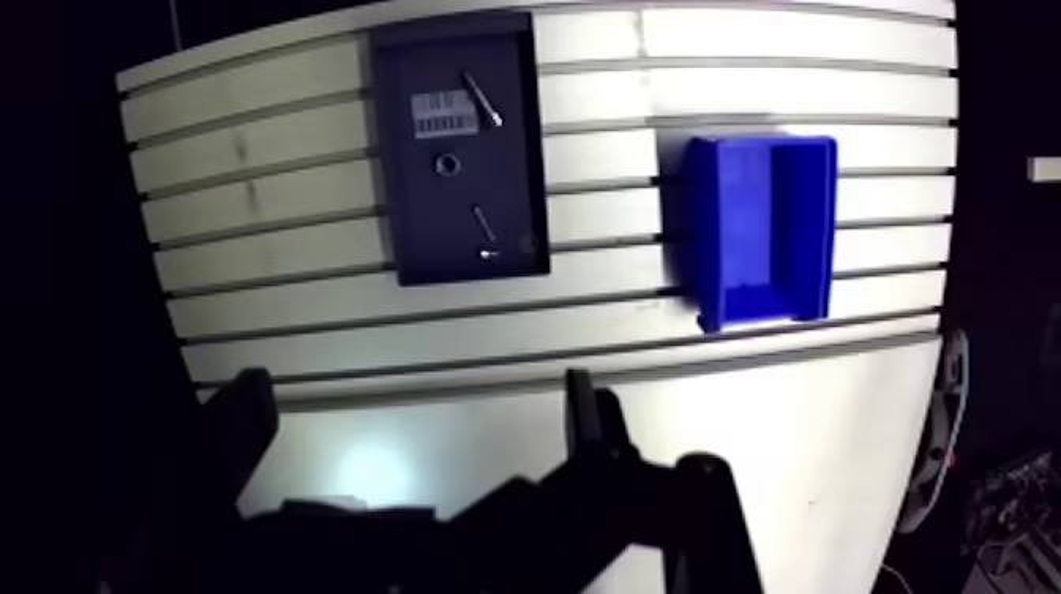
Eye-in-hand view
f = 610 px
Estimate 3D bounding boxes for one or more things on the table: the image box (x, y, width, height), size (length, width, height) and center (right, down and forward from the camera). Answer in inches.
1. blue plastic bin: [682, 137, 155, 195]; [6.2, 4.4, 2.8]; [7.4, -2.1, 18.5] in

